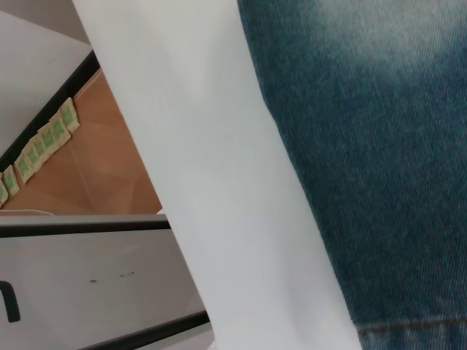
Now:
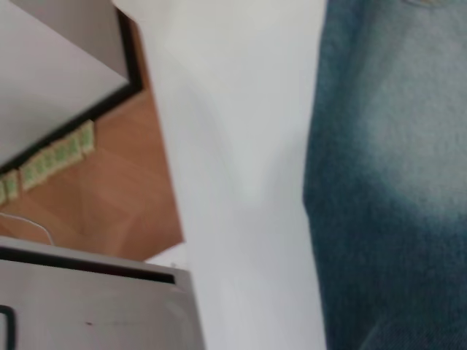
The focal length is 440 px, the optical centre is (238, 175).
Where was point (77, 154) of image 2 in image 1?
[64, 134]
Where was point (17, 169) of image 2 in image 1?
[13, 164]
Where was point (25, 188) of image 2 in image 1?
[23, 180]
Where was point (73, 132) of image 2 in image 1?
[56, 114]
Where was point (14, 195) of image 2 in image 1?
[15, 190]
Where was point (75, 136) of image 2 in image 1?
[58, 117]
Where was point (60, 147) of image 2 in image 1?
[47, 132]
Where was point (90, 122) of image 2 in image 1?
[69, 99]
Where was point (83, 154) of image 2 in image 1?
[69, 132]
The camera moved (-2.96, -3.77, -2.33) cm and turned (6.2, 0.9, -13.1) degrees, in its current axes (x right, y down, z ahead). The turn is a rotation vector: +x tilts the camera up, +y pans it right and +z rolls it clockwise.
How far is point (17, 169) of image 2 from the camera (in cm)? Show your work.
Same point in image 1: (13, 164)
Lens distortion: small
Corrected for the turn = (13, 164) rotated by (-6.2, -0.9, 13.1) degrees = (8, 160)
Shift in x = 8 - 17 = -9 px, too small to triangulate
Depth by eye ≈ 168.8 cm
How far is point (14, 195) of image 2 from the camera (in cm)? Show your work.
Same point in image 1: (15, 190)
Lens distortion: small
Corrected for the turn = (15, 190) rotated by (-6.2, -0.9, 13.1) degrees = (3, 185)
Shift in x = 3 - 14 = -11 px
Pixels from centre = 3 - 238 = -235 px
Depth = (focal length · move right - pixels from centre · move ahead) / shift = (440 · (-2.96) - (-235) · (-2.33)) / (-11) = (-1302.4 - 547.55) / (-11) = -1849.95 / (-11) = 168.2 cm
